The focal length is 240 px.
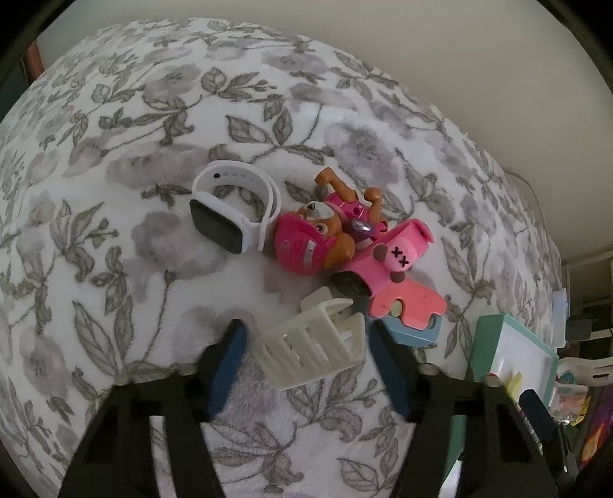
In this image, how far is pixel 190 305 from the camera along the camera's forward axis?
0.410 feet

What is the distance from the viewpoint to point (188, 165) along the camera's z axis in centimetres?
13.5

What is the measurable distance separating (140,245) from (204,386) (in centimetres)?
10.4

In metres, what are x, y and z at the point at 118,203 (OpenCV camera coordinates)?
(-0.130, -0.041, 0.122)

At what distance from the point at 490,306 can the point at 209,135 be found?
12.11 inches

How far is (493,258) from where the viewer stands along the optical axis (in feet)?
0.66

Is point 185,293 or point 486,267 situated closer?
point 185,293

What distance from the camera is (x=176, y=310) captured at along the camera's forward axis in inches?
4.80

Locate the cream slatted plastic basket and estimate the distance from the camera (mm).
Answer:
[312, 343], 96 mm

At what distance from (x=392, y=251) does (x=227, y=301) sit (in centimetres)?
9.4

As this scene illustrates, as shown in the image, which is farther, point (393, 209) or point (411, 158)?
point (411, 158)

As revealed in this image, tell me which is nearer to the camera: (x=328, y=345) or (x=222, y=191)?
(x=328, y=345)

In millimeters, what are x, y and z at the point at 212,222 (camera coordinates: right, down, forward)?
(-49, -21, 117)

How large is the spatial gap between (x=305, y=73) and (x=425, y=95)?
0.658ft

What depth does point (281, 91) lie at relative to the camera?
0.584 feet

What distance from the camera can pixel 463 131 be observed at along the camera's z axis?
0.25 m

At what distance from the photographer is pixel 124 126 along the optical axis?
13.3 centimetres

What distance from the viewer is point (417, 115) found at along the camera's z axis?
0.726 ft
